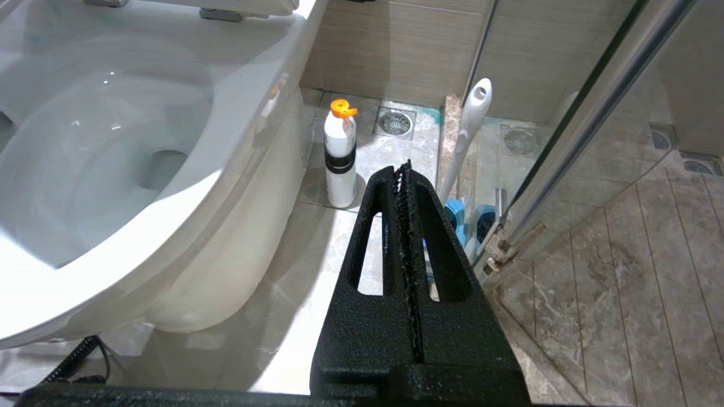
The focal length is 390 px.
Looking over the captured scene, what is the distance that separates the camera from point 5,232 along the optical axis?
17.23 inches

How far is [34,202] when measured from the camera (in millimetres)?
480

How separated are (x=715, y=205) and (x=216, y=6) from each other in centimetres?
105.8

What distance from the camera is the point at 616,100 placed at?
26.1cm

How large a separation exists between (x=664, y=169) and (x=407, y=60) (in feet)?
2.131

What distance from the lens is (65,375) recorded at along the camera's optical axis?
657 mm

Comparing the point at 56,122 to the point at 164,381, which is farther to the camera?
the point at 164,381

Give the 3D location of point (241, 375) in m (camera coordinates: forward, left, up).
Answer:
(0.653, 0.202, -0.288)

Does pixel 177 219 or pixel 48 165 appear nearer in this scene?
pixel 177 219

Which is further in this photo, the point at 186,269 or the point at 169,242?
the point at 186,269

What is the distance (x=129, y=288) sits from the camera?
35.2cm

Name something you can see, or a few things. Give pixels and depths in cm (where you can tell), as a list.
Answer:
- orange cap (340, 108): 60.4 cm
- toilet brush (472, 126)
- toilet bowl (223, 181): 40.4 cm

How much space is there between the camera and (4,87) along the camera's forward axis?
1.500 ft

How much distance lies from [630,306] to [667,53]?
0.629 metres

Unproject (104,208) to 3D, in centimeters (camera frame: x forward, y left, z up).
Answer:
(53.1, 35.4, -0.6)

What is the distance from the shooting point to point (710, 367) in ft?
2.248

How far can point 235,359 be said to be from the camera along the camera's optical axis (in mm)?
665

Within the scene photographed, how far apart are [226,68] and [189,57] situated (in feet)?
0.209
